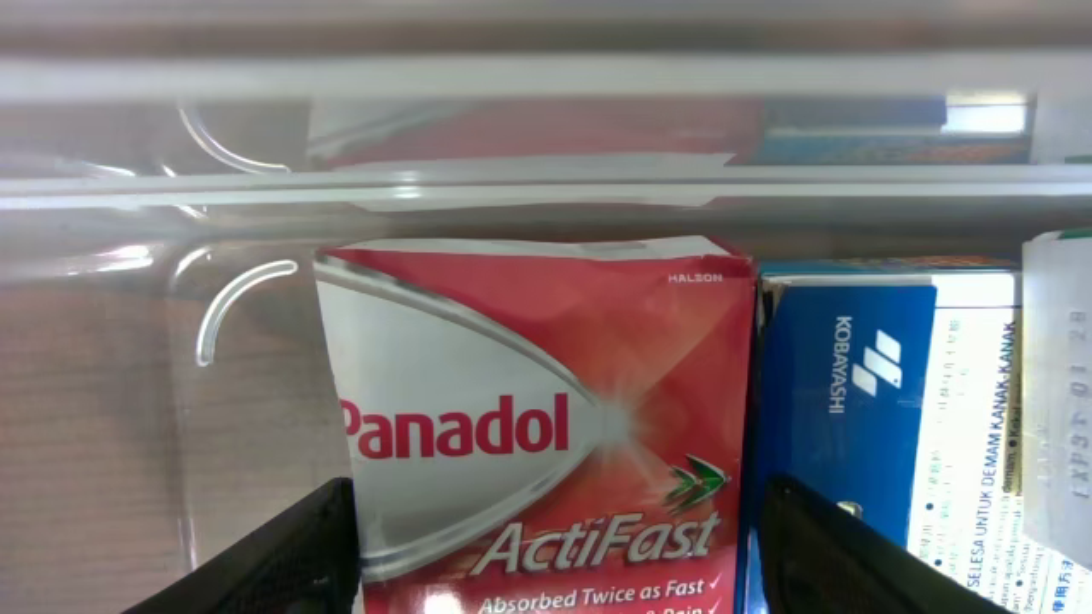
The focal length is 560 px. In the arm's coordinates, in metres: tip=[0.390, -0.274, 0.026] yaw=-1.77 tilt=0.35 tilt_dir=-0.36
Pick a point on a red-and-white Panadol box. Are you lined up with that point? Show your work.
Red-and-white Panadol box: pixel (540, 359)
Going straight down, the gripper lands at: (544, 503)
Error right in the picture ≈ -0.001 m
Error up in the picture ≈ 0.027 m
Picture right, in the arm's axes = (cos(yaw), sin(yaw)) = (cos(-1.77), sin(-1.77)) = (-0.198, -0.980)
Picture up, in the arm's axes = (-sin(yaw), cos(yaw)) = (0.980, -0.198)
Move = error right × picture right + error up × picture up = -0.001 × (-0.198, -0.980) + 0.027 × (0.980, -0.198) = (0.027, -0.004) m
Goal = tip + move = (0.390, -0.274) + (0.027, -0.004) = (0.417, -0.278) m
Length of the move = √(0.027² + (-0.004)²) = 0.027 m
Lined up (within 0.02 m)? 0.027 ≥ 0.02, so no
